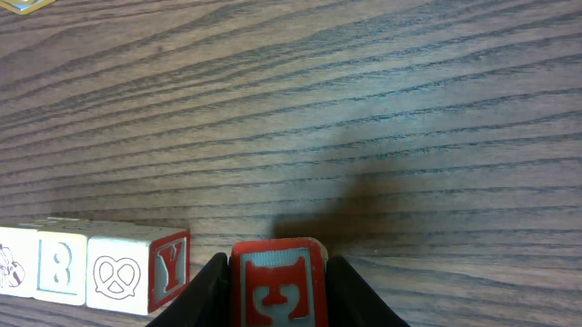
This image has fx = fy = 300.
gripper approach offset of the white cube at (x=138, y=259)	19 millimeters
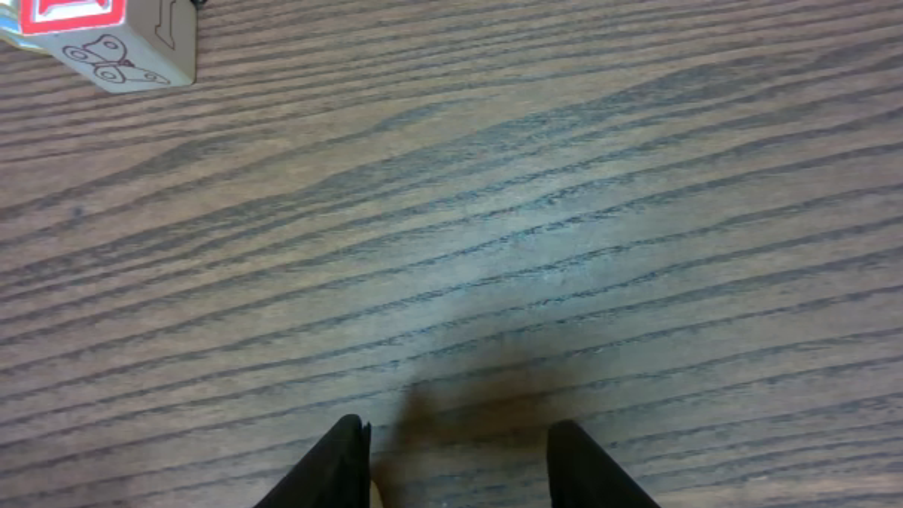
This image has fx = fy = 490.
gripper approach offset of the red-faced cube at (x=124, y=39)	75 millimeters
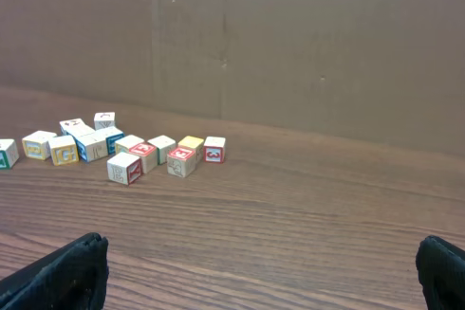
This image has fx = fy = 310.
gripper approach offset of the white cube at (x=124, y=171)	270 millimeters
